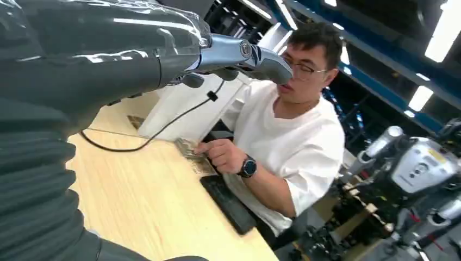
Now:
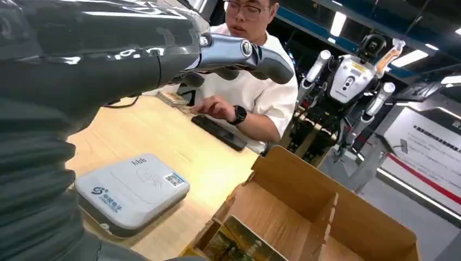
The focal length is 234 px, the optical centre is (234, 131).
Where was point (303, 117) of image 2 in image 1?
[353, 193]
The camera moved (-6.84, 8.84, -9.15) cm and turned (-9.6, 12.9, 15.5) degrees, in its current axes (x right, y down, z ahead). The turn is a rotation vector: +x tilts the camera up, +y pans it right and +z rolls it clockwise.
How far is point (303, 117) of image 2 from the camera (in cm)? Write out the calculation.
Match in image 1: (353, 193)
Lens distortion: small
Without the rotation = (353, 193) rotated by (9.6, -12.9, -15.5) degrees = (297, 126)
Shift in y = 126 - 117 = 9 px, too small to triangulate
Estimated depth ≈ 217.9 cm
